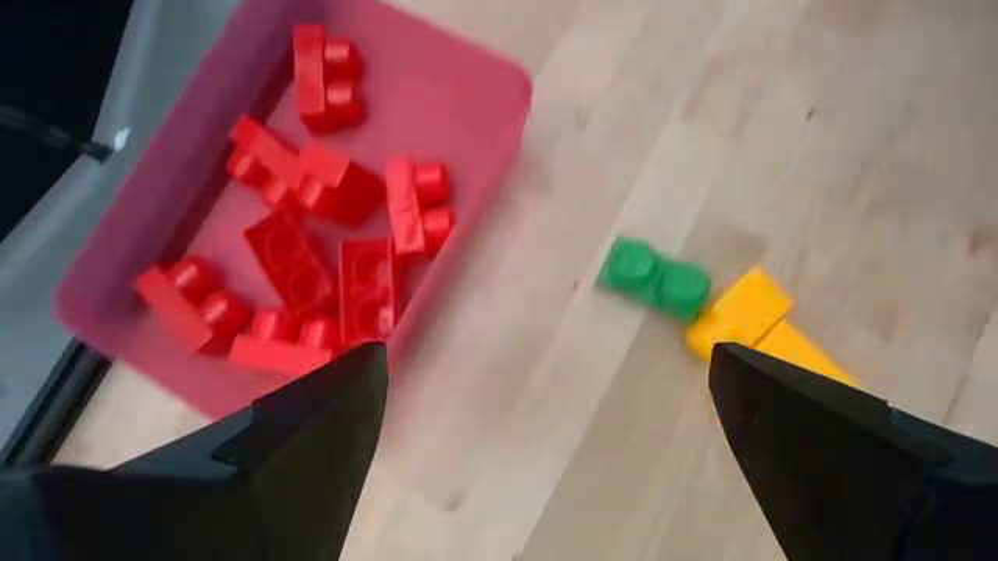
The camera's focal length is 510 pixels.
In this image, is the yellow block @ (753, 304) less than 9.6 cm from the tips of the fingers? no
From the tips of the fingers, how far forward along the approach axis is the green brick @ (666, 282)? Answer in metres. 0.179 m
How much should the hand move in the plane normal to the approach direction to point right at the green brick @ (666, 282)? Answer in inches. 3.3 in to the right and 1.7 in down
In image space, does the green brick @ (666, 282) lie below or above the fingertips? above
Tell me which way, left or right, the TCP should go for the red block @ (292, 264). left
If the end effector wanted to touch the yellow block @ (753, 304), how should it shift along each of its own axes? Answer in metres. 0.136 m to the right, 0.056 m down and 0.177 m forward
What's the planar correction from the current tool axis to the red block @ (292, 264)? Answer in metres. 0.141 m to the left and 0.038 m down
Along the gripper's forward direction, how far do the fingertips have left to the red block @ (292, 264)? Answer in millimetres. 199 mm
